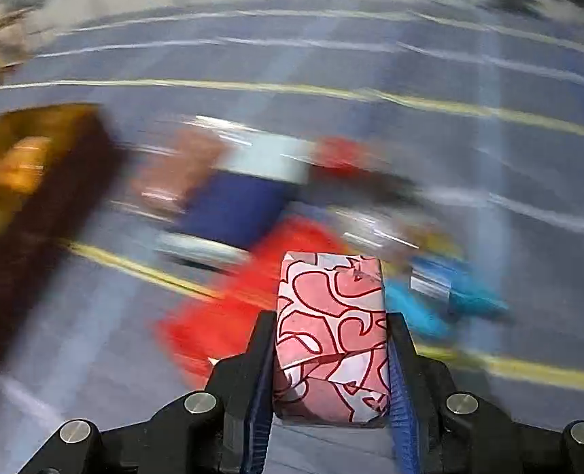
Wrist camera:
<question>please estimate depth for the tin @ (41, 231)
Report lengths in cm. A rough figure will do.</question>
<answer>27</answer>
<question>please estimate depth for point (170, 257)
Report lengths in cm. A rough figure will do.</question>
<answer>25</answer>
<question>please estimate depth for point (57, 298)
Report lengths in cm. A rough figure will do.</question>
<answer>24</answer>
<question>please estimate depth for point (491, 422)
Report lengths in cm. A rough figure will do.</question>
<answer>7</answer>
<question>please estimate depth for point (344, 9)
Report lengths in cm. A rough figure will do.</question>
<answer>51</answer>
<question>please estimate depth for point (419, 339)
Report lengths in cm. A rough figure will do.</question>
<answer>19</answer>
